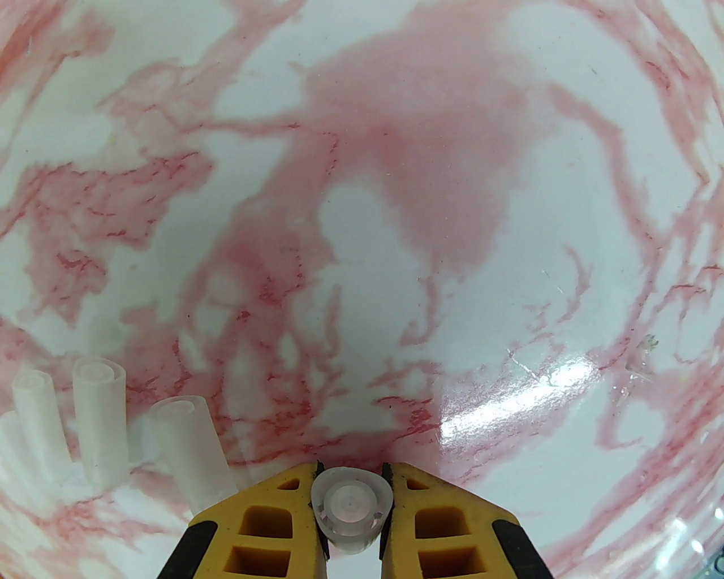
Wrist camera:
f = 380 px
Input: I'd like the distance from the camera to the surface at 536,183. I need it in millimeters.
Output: Around 79 mm.
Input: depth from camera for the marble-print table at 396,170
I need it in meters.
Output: Around 0.078 m.
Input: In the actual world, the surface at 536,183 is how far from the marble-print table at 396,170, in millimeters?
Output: Around 34 mm.
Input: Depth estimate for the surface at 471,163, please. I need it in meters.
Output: Around 0.078 m.
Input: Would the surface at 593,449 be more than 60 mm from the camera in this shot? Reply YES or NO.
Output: YES.
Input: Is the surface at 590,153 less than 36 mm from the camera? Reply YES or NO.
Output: NO.
